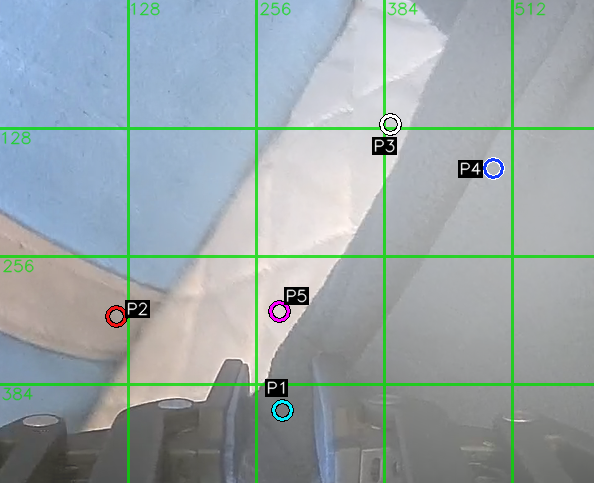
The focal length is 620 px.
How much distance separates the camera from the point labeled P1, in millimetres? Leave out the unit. 127
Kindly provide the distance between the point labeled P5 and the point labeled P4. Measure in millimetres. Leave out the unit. 102
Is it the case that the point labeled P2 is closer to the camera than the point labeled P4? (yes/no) No
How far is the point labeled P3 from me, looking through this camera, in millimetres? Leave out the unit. 192
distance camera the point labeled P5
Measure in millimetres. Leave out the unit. 201
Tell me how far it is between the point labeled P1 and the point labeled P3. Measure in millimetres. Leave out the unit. 103
